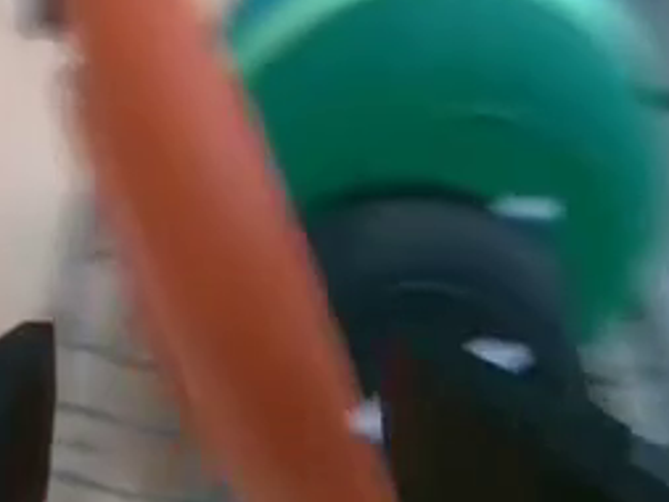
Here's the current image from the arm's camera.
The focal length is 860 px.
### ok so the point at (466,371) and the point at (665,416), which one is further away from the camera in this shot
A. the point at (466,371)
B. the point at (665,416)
B

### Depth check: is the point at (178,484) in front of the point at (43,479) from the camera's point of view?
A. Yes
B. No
B

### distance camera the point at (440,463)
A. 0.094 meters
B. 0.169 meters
A

